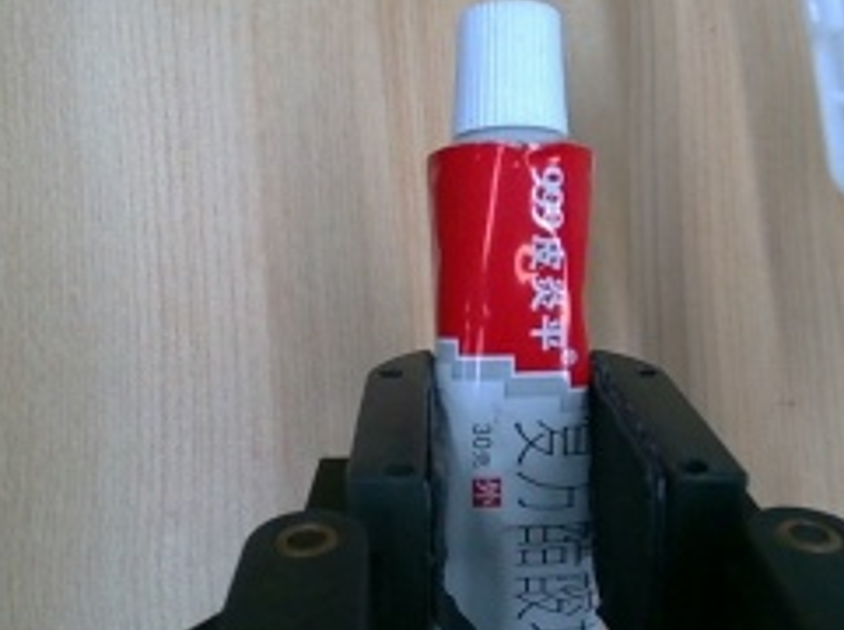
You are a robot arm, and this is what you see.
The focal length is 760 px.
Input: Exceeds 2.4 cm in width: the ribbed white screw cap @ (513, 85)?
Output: nope
